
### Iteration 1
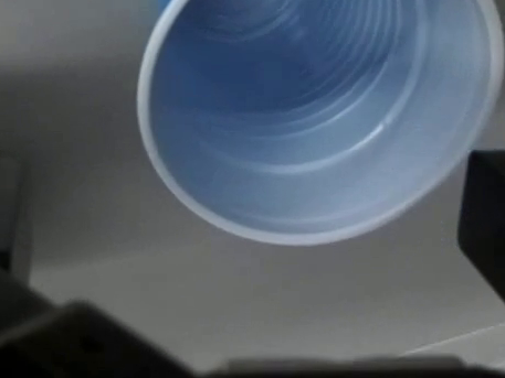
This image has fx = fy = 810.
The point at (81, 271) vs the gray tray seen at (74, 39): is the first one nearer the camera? No.
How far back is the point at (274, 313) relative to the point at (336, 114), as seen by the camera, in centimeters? Looks like 12.7 centimetres.
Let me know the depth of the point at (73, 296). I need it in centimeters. Around 37.7 centimetres.
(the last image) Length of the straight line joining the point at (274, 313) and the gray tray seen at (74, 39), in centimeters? 16.9 centimetres

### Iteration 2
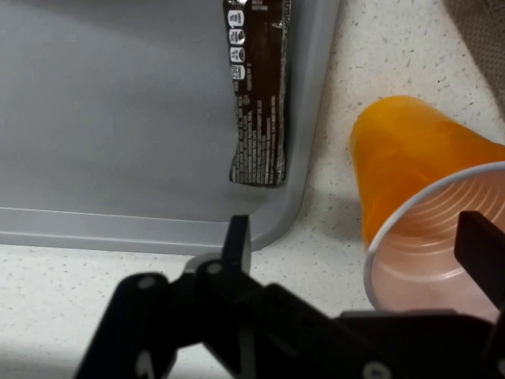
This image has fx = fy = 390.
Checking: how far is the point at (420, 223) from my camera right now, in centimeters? Maybe 19.2 centimetres.

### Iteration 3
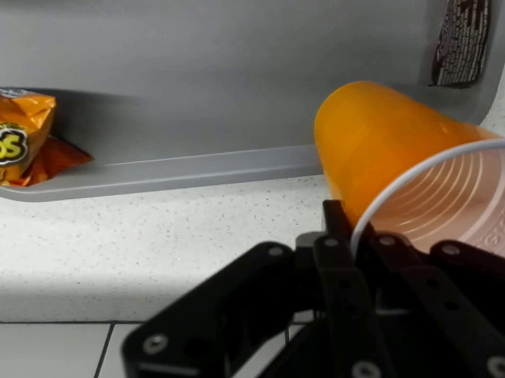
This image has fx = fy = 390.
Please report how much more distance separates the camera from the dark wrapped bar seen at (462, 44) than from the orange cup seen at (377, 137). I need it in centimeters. 10.4 centimetres behind.
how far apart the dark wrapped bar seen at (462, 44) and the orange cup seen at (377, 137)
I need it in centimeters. Roughly 15.9 centimetres.
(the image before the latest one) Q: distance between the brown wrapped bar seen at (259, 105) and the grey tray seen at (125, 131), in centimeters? Roughly 9.4 centimetres.
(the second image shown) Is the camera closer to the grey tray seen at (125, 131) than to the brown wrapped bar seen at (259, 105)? No.
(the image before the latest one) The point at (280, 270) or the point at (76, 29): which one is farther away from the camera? My answer is the point at (280, 270).
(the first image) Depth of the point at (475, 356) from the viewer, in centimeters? It's 44.0 centimetres away.
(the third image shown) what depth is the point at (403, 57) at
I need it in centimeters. It's roughly 26.6 centimetres from the lens.
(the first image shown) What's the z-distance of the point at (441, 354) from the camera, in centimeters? 43.4 centimetres or so.
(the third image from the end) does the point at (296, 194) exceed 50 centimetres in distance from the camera No.
